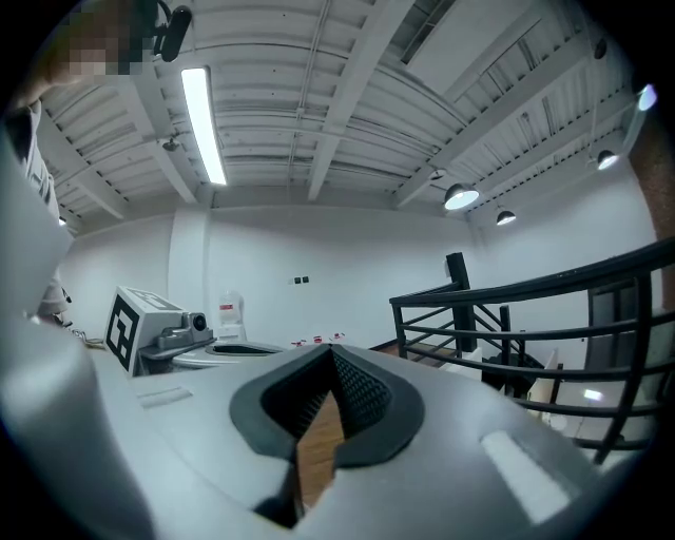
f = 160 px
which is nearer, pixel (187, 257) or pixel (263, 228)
pixel (187, 257)
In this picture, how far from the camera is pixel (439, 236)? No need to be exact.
353 cm
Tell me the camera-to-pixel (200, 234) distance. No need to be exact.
180 cm
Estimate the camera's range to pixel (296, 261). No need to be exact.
237 cm
